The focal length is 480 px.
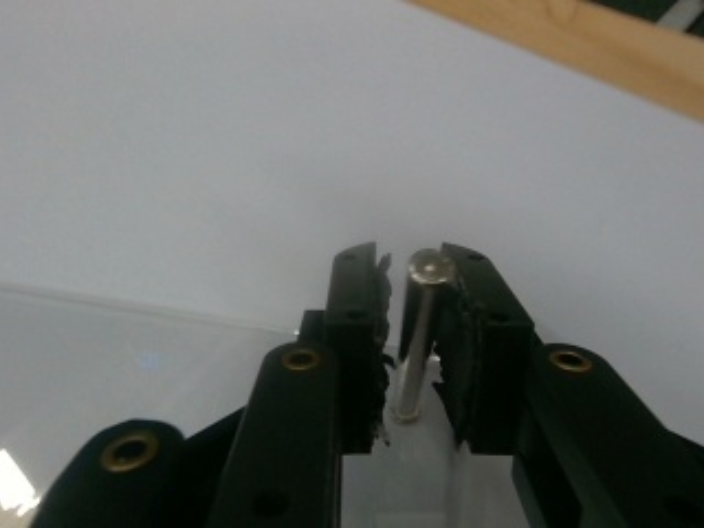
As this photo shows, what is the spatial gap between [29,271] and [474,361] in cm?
14.4

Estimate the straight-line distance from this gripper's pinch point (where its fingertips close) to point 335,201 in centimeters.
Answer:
5.8

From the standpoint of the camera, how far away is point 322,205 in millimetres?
160

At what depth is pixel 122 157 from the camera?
178 millimetres

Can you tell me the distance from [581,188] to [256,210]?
10.9 cm

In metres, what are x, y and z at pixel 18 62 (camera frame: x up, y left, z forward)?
(0.090, 0.149, 0.215)

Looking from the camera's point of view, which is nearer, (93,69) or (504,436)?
(504,436)

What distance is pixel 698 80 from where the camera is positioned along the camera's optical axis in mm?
211

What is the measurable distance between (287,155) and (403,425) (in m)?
0.109

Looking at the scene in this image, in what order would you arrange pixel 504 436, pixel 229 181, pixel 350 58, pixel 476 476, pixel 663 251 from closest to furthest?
1. pixel 504 436
2. pixel 476 476
3. pixel 663 251
4. pixel 229 181
5. pixel 350 58

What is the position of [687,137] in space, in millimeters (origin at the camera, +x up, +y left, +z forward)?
(45, -119, 166)

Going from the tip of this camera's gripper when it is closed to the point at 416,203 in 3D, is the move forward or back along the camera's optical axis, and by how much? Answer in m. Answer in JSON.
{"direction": "forward", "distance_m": 0.046}

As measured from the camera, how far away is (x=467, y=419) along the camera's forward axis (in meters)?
0.078

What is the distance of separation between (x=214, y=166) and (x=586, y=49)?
0.604ft

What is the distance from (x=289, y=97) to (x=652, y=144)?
13.5 centimetres

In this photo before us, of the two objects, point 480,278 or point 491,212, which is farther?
point 491,212

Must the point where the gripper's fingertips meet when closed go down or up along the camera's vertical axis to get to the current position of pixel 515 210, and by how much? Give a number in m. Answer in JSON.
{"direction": "up", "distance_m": 0.024}

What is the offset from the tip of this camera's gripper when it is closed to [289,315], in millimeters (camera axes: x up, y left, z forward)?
(-8, 29, 26)

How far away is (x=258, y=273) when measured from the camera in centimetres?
14.6

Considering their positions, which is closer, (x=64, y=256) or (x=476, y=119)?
(x=64, y=256)

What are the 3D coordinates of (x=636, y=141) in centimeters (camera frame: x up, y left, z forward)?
(4.3, -10.1, 16.7)

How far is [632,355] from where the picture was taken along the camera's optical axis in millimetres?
126

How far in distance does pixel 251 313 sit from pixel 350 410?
0.069 m

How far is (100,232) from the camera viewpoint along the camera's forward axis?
0.159 meters

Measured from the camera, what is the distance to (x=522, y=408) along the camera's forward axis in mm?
73

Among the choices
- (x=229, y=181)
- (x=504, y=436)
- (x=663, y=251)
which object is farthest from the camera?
(x=229, y=181)

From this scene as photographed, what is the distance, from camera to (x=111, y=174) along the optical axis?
17.3 centimetres
